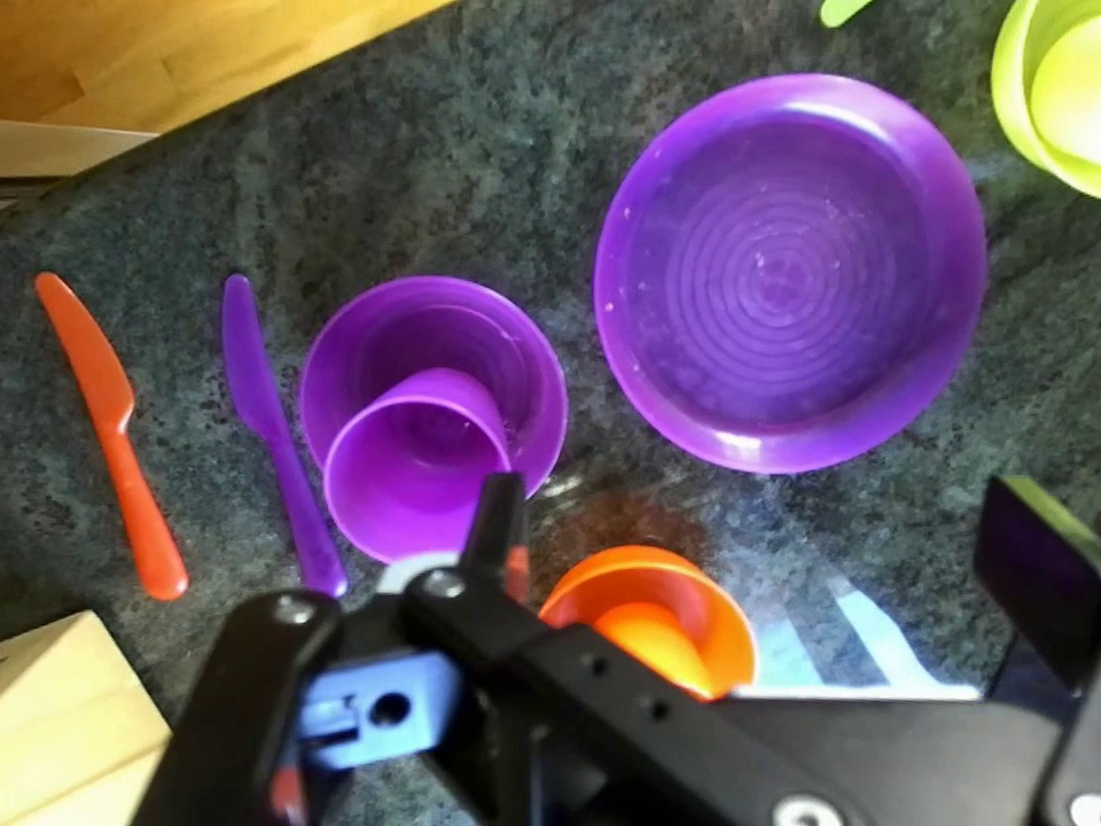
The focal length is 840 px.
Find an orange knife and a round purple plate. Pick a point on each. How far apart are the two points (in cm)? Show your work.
Orange knife: at (111, 396), depth ≈ 41.5 cm
Round purple plate: at (786, 274), depth ≈ 41.2 cm
Gap in the image plane ≈ 33.7 cm
Depth gap = 41.5 - 41.2 = 0.3 cm
Distance = √(gap in the image plane² + depth gap²) = √(33.7² + 0.3²) = 33.7 cm
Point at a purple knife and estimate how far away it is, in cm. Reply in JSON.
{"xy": [257, 396], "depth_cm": 41.7}
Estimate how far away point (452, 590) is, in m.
0.113
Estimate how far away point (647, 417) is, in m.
0.409
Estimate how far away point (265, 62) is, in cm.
123.0
